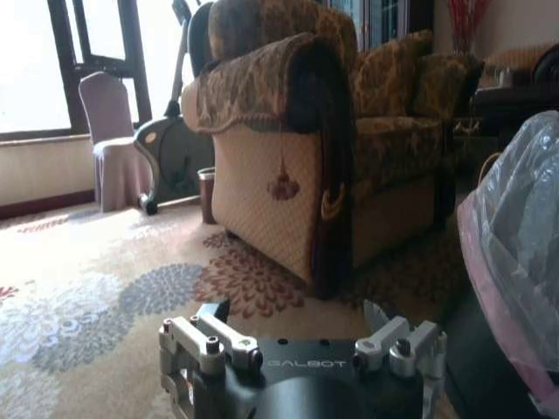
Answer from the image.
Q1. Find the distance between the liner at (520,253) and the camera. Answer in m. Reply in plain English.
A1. Seen from the camera, the liner at (520,253) lies at a depth of 0.33 m.

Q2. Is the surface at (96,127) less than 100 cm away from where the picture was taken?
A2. nope

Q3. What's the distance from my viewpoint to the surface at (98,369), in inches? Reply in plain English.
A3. The camera sees the surface at (98,369) at a depth of 32 in.

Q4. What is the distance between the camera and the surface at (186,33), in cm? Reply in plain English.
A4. The camera is separated from the surface at (186,33) by 232 cm.

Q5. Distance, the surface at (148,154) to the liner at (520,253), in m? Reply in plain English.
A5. The surface at (148,154) and the liner at (520,253) are 2.29 m apart.

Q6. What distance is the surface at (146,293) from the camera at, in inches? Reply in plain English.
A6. The z-distance from the camera to the surface at (146,293) is 45 in.

